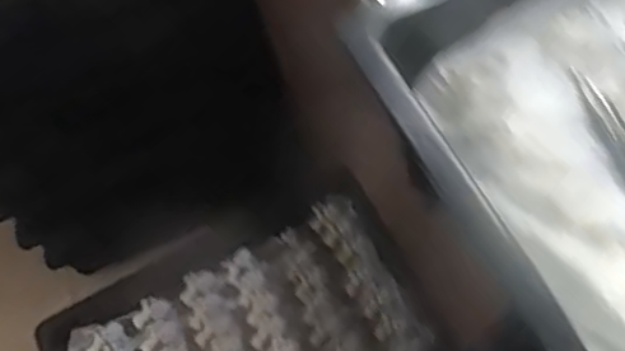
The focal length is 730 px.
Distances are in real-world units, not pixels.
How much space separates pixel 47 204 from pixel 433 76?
2.826 ft

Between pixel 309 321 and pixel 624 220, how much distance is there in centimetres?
66.7

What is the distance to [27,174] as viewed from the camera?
3.619 feet

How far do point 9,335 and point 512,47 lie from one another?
109.5 centimetres

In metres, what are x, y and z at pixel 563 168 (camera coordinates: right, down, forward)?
(0.137, -0.003, 0.383)

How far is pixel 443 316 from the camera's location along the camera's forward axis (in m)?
0.936

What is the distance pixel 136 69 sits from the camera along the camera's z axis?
1.034 metres

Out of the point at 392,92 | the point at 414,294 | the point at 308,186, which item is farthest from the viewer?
the point at 308,186

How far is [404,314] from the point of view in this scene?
959 millimetres

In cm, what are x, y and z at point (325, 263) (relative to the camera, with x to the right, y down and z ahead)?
(2.1, 11.9, 102.1)

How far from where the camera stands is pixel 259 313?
39.63 inches

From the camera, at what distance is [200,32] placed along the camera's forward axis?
3.349 ft

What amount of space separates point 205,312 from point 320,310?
0.155 m

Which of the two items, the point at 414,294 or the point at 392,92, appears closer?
the point at 392,92

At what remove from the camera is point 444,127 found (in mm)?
417

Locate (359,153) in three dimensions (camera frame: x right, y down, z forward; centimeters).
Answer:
(7.1, -3.3, 106.0)

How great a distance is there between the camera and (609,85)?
15.89 inches

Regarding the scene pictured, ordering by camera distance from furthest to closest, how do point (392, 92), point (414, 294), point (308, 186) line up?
point (308, 186), point (414, 294), point (392, 92)

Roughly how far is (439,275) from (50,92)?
1.832 ft

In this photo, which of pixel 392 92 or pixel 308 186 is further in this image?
pixel 308 186

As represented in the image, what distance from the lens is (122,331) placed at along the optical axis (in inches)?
40.76

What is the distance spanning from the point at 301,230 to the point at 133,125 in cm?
29.0
